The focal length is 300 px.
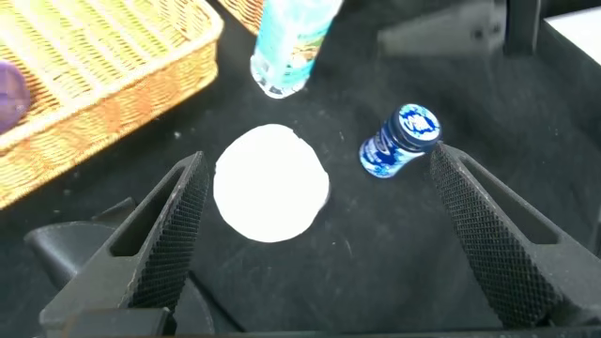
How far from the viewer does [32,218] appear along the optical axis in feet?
0.76

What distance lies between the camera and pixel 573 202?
406 mm

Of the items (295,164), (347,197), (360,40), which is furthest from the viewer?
(360,40)

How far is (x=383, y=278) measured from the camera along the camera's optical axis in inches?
11.38

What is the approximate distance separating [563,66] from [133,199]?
2.366ft

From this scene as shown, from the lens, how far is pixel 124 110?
25.6 centimetres

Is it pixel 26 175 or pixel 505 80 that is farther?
pixel 505 80

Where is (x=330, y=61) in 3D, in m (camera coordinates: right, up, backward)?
(0.046, 0.137, -0.391)

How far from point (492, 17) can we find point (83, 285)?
8.90 inches

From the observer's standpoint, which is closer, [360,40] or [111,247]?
[111,247]

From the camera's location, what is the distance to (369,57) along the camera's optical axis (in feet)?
1.36

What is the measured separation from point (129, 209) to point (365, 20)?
0.40m

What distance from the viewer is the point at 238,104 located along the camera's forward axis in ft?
1.07

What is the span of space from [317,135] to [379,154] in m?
0.07

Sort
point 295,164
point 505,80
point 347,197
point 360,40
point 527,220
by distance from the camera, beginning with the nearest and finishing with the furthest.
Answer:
point 527,220
point 295,164
point 347,197
point 360,40
point 505,80

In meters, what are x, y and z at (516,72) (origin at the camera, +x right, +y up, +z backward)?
(0.368, 0.157, -0.497)

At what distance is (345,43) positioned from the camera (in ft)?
1.35

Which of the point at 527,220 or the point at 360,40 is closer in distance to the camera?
the point at 527,220

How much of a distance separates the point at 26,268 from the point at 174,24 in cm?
26.2

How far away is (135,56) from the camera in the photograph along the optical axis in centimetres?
30.9

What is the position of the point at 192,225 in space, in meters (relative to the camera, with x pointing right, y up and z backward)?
(-0.034, -0.019, -0.100)

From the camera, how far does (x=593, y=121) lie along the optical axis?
0.50 m

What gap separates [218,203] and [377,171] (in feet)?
0.56
